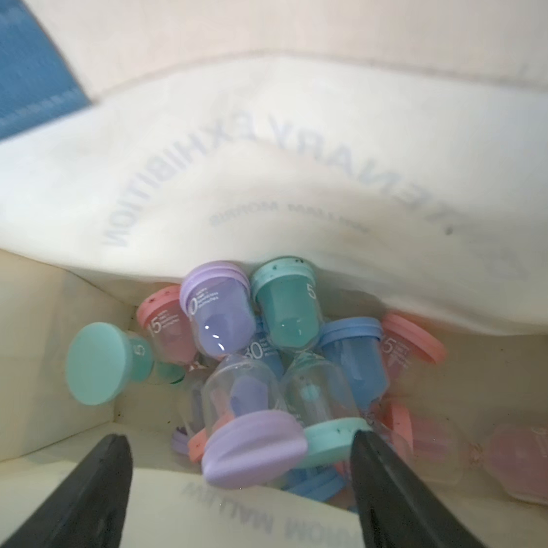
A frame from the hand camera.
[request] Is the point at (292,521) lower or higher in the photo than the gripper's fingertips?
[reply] The point at (292,521) is lower in the photo.
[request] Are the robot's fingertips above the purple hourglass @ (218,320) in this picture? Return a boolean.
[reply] False.
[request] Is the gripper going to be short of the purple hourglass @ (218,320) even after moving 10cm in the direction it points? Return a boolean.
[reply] False
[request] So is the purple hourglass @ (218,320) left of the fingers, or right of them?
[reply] I'm going with left.
